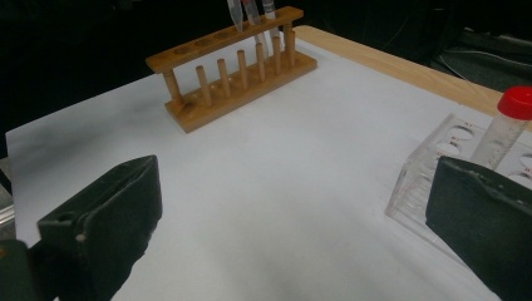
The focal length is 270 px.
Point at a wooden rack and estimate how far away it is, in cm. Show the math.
Location: (195, 108)
Endpoints: (171, 93), (294, 40)
Span in pixels = sqrt((294 - 171)^2 + (93 - 40)^2) = 134 px
True span: about 20.1 cm
Distance from the camera = focal length * true span / span in pixels = 270 * 20.1 / 134 = 40.5 cm
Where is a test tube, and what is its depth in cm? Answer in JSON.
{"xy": [512, 118], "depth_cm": 16.2}
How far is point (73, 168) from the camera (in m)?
0.33
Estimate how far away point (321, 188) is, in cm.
28.0
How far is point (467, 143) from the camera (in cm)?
21.1
